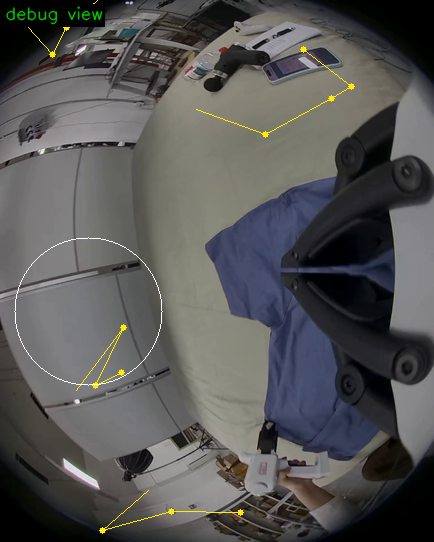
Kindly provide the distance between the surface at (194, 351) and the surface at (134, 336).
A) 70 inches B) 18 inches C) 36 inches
C
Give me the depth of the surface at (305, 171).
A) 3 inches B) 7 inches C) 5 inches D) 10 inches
B
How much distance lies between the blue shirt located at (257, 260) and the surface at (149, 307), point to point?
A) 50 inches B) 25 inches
A
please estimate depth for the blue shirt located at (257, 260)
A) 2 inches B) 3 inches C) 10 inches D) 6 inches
C
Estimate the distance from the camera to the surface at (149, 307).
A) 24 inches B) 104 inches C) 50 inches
C
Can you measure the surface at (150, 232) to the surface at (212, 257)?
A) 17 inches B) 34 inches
A
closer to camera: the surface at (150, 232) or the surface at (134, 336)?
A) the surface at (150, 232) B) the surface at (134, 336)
A
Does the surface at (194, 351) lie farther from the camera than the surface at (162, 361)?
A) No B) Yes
A
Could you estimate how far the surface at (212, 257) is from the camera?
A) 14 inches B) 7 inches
A
